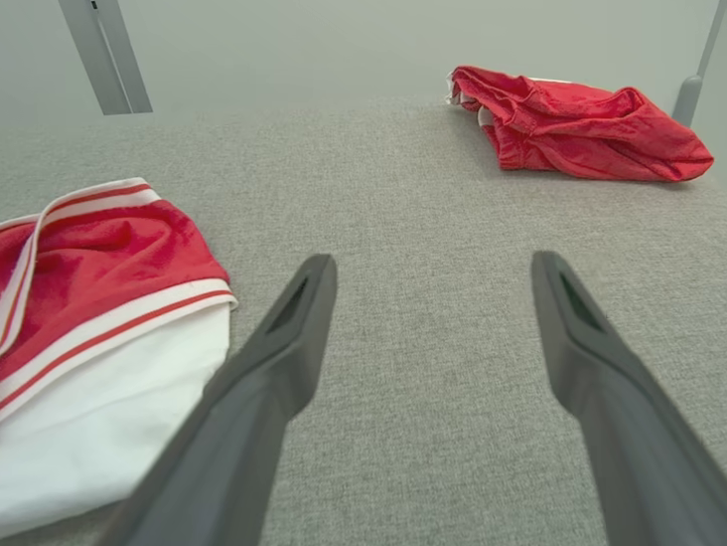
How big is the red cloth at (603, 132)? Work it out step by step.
Actual span ≈ 16.2 cm
Endpoints: (479, 116), (704, 146)
Apparent span = √((704 - 479)² + (146 - 116)²) = 227 px
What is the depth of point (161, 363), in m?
0.199
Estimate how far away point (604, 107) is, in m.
0.323
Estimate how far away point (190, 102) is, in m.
0.769
